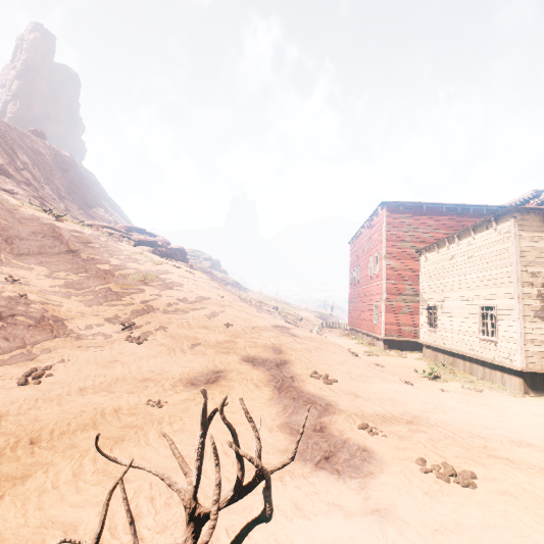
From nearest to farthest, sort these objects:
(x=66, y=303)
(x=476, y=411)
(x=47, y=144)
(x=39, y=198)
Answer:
(x=476, y=411) < (x=66, y=303) < (x=39, y=198) < (x=47, y=144)

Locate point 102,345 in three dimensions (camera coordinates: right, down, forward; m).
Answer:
(-4.94, 2.13, 9.90)

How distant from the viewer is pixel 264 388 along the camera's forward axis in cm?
832

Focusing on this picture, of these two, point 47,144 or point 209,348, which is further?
point 47,144

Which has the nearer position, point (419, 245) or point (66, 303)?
point (66, 303)

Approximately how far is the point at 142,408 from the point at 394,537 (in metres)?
5.09

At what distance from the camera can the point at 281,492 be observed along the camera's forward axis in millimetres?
4707

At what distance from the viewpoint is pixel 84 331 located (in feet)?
34.3

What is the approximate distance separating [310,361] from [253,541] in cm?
703

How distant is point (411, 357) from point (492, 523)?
58.8ft

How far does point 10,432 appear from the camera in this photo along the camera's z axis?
19.7 feet

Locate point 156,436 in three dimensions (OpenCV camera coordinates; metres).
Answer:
(-2.01, 2.86, 5.98)

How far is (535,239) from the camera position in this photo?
493 inches

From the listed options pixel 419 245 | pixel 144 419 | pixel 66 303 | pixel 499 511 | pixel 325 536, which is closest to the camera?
pixel 325 536

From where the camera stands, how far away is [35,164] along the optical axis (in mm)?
44913

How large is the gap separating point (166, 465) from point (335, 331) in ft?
127

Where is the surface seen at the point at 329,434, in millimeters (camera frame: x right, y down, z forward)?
(1118, 3115, 6463)

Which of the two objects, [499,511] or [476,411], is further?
[476,411]

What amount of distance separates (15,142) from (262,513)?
187 feet

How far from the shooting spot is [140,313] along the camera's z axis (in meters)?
12.2

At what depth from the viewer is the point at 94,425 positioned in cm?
631

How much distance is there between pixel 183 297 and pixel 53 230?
8.06m

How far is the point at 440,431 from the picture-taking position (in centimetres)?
712
